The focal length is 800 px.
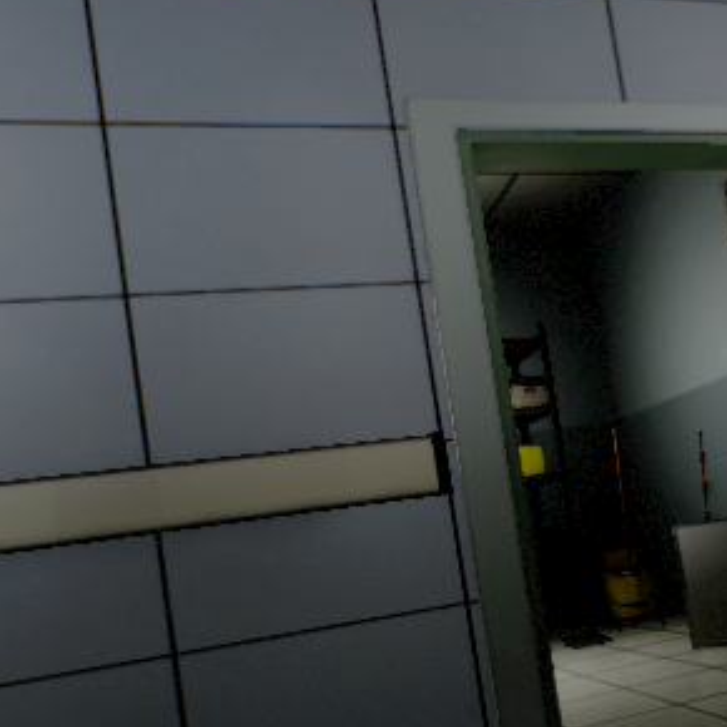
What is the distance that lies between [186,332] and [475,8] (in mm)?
1416

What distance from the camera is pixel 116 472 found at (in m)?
2.20

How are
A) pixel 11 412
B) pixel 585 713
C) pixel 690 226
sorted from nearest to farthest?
1. pixel 11 412
2. pixel 585 713
3. pixel 690 226

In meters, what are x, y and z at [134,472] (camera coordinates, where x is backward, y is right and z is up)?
(-2.21, -0.58, -0.30)

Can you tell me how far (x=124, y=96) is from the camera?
8.30 feet

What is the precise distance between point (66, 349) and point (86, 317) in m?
0.10

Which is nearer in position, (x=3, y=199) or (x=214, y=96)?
(x=3, y=199)

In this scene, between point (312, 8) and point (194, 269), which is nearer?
point (194, 269)

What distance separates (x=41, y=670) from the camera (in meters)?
2.11

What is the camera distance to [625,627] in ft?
17.8

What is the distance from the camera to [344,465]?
229cm

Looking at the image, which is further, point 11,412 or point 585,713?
point 585,713

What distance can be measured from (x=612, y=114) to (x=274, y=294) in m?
1.29

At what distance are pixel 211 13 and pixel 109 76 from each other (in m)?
0.36

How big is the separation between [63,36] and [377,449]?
142cm

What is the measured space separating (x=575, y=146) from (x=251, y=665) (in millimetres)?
1935

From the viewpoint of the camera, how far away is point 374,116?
2.63 meters

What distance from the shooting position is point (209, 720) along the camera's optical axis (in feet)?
6.95

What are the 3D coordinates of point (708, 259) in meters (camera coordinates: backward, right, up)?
(-5.08, 2.26, 0.66)

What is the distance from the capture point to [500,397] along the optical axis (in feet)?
8.07

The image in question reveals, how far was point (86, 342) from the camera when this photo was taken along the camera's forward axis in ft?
7.68

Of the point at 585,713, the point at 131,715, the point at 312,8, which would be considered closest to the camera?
the point at 131,715

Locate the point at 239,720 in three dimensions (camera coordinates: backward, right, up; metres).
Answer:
(-2.13, -0.33, -0.97)
